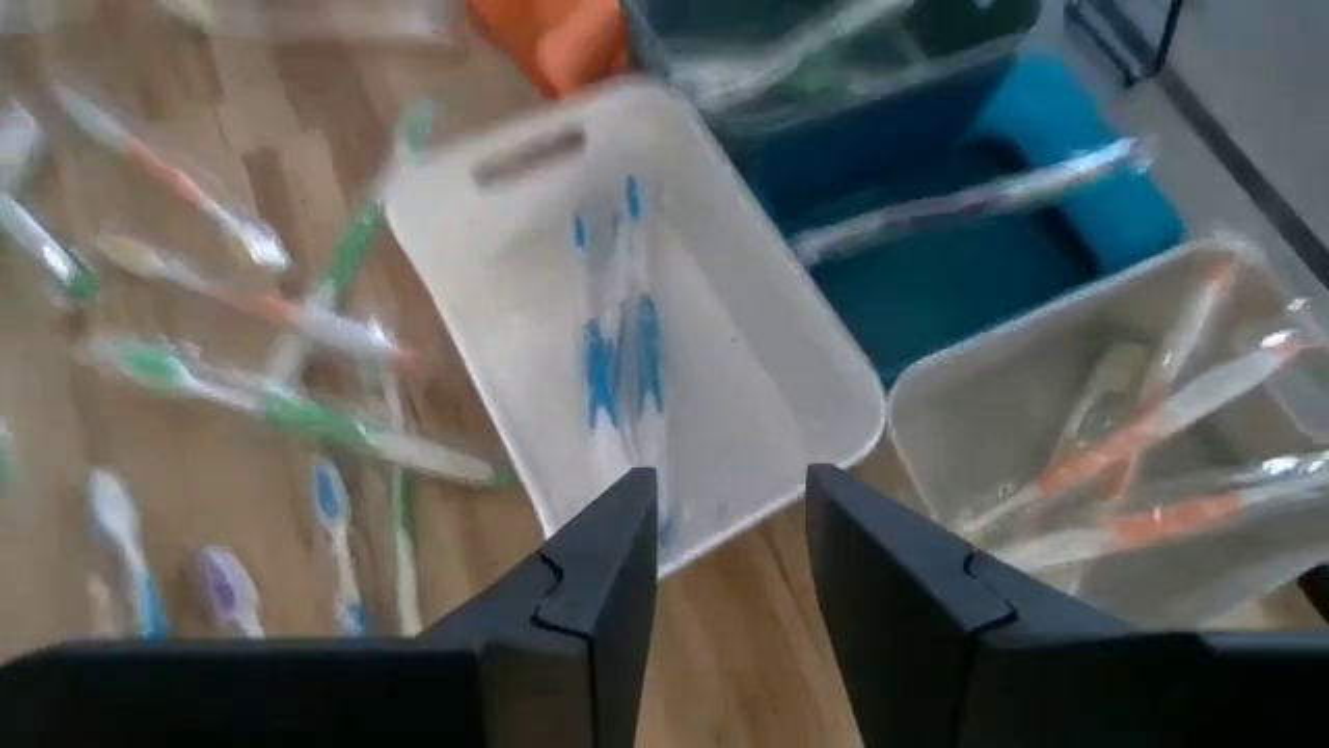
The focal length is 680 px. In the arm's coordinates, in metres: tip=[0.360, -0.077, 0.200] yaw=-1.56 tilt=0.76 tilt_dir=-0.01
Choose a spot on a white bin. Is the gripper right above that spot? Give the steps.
White bin: pixel (777, 402)
Spot straight below the gripper: (694, 596)
Error right in the picture ≈ 0.041 m
Error up in the picture ≈ 0.093 m
Picture right, in the arm's axes = (cos(yaw), sin(yaw)) = (cos(-1.56), sin(-1.56)) = (0.011, -1.000)
Picture up, in the arm's axes = (-sin(yaw), cos(yaw)) = (1.000, 0.011)
Move = error right × picture right + error up × picture up = 0.041 × (0.011, -1.000) + 0.093 × (1.000, 0.011) = (0.093, -0.040) m
Goal = tip + move = (0.360, -0.077) + (0.093, -0.040) = (0.453, -0.117) m
Length of the move = √(0.093² + (-0.040)²) = 0.101 m
Lined up (within 0.02 m)? 0.101 ≥ 0.02, so no
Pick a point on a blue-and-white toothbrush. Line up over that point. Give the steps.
Blue-and-white toothbrush: pixel (329, 487)
Spot straight below the gripper: (694, 596)
Error right in the picture ≈ -0.168 m
Error up in the picture ≈ 0.045 m
Picture right, in the arm's axes = (cos(yaw), sin(yaw)) = (cos(-1.56), sin(-1.56)) = (0.011, -1.000)
Picture up, in the arm's axes = (-sin(yaw), cos(yaw)) = (1.000, 0.011)
Move = error right × picture right + error up × picture up = -0.168 × (0.011, -1.000) + 0.045 × (1.000, 0.011) = (0.043, 0.168) m
Goal = tip + move = (0.360, -0.077) + (0.043, 0.168) = (0.403, 0.091) m
Length of the move = √(0.043² + 0.168²) = 0.173 m
Already lined up (within 0.02 m)? 0.173 ≥ 0.02, so no
